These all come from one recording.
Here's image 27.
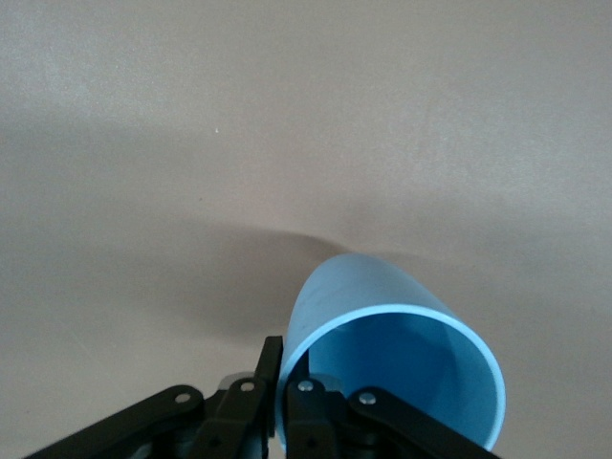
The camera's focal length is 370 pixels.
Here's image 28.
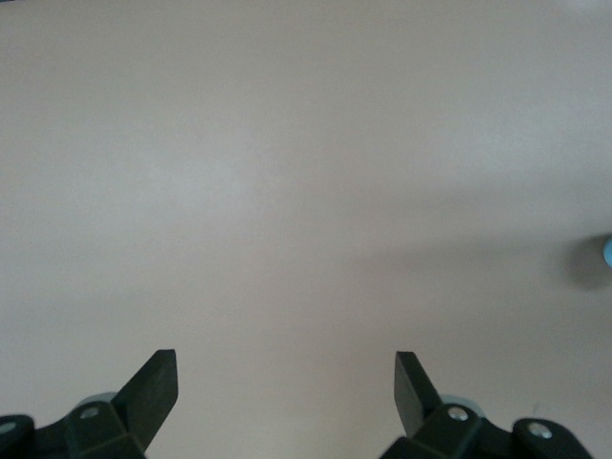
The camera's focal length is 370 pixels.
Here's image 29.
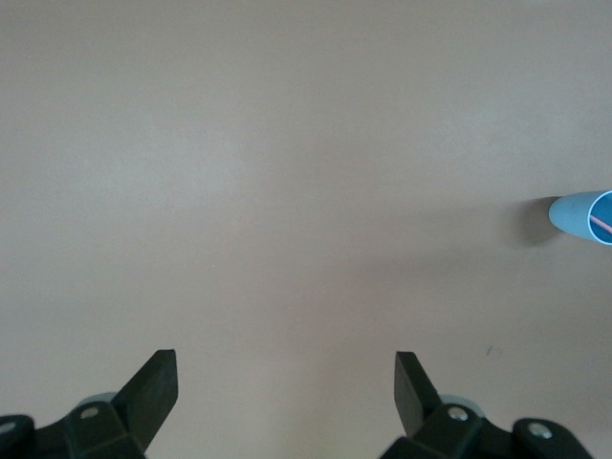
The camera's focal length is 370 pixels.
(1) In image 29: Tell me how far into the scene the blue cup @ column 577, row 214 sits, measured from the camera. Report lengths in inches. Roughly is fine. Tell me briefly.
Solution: Depth: 21 inches.
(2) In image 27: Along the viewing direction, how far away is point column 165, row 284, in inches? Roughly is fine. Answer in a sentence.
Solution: Point column 165, row 284 sits about 9 inches away.
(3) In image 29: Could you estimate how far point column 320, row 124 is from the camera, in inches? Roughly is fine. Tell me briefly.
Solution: Close to 23 inches.
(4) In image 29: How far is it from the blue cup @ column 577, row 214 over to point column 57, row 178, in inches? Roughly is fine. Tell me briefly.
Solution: About 32 inches apart.
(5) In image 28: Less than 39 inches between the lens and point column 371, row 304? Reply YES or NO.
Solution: YES
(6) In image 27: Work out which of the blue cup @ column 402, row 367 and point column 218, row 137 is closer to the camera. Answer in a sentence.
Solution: The blue cup @ column 402, row 367 is closer to the camera.
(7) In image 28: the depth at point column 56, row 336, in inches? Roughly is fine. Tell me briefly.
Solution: 23 inches or so.
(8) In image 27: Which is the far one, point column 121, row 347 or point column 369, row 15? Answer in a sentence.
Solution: Point column 121, row 347 is deeper.
